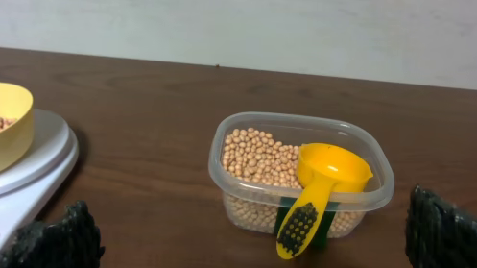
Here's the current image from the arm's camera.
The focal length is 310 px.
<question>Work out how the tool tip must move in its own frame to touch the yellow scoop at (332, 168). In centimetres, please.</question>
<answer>right: 8.1 centimetres, down: 9.0 centimetres and forward: 16.9 centimetres</answer>
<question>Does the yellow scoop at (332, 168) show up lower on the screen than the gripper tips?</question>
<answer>no</answer>
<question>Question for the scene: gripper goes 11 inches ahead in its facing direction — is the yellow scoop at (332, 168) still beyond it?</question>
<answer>no</answer>
